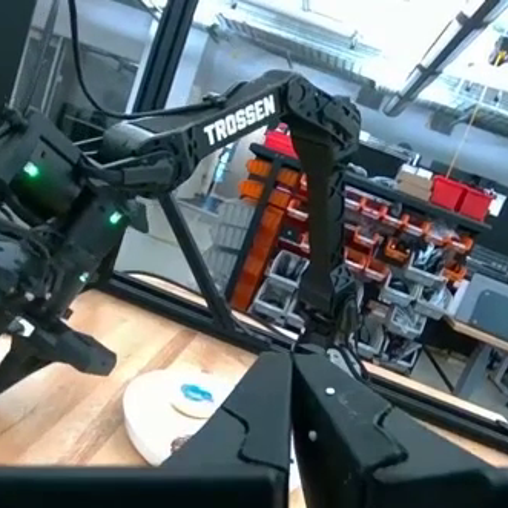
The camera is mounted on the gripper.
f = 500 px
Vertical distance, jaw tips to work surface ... 218 mm
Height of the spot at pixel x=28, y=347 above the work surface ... 59 mm
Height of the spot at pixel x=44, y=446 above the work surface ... 0 mm
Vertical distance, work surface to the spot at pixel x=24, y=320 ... 76 mm
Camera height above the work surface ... 256 mm
